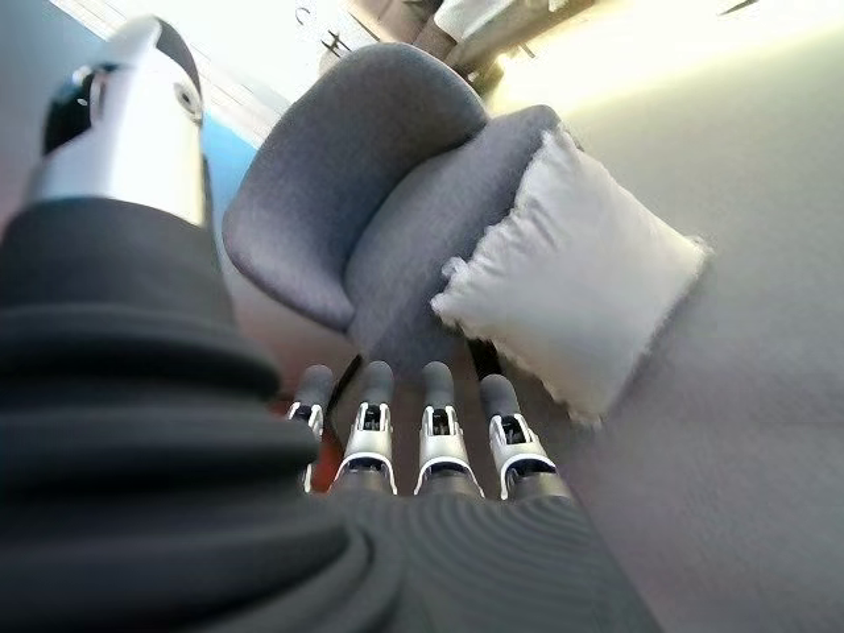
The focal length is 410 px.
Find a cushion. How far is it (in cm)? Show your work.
Location: (570, 284)
Opposite edges: (513, 360), (631, 196)
Size in pixels = √((631 - 513)² + (360 - 196)²) = 202 px
Actual size ≈ 34.9 cm
Depth = focal length · actual size / size in pixels = 410 · 34.9 / 202 = 70.8 cm
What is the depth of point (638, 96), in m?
1.13
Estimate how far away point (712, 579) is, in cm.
53.6
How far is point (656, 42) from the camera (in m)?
1.19
